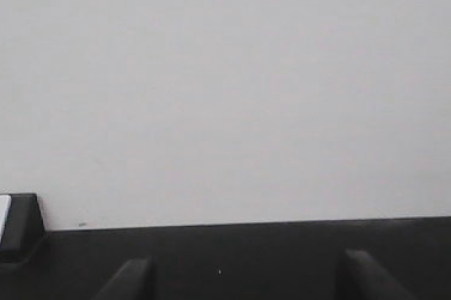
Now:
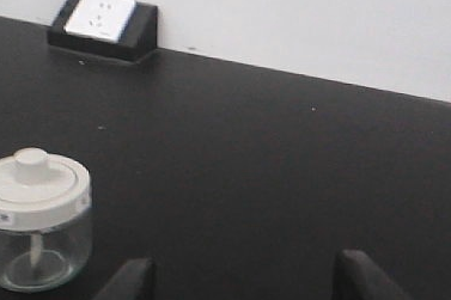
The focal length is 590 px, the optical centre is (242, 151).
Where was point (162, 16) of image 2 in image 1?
[42, 201]
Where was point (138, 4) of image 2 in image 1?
[13, 197]
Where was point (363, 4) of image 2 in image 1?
[240, 149]
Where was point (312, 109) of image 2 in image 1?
[218, 270]
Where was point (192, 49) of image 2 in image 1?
[83, 225]
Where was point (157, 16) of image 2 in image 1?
[37, 202]
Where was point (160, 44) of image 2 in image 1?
[49, 228]
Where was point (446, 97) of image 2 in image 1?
[342, 214]
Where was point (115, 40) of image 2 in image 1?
out of view
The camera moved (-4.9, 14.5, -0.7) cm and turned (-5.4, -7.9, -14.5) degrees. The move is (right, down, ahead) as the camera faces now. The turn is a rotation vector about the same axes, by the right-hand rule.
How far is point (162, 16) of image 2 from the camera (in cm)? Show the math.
In image 1: (42, 201)
Lens distortion: small
Corrected for the turn = (42, 201) rotated by (5.4, 7.9, 14.5) degrees = (129, 105)
Shift in y = 105 - 16 = 89 px
Pixels from centre = 105 - 151 = -46 px
Depth = (focal length × move down - pixels from centre × move ahead) / shift = (590 × 14.5 - (-46) × (-0.7)) / 89 = (8555 - 32.2) / 89 = 8522.8 / 89 = 95.8 cm
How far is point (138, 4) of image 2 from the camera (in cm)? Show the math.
In image 1: (13, 197)
Lens distortion: small
Corrected for the turn = (13, 197) rotated by (5.4, 7.9, 14.5) degrees = (104, 95)
Shift in y = 95 - 4 = 91 px
Pixels from centre = 95 - 151 = -56 px
Depth = (focal length × move down - pixels from centre × move ahead) / shift = (590 × 14.5 - (-56) × (-0.7)) / 91 = (8555 - 39.2) / 91 = 8515.8 / 91 = 93.6 cm
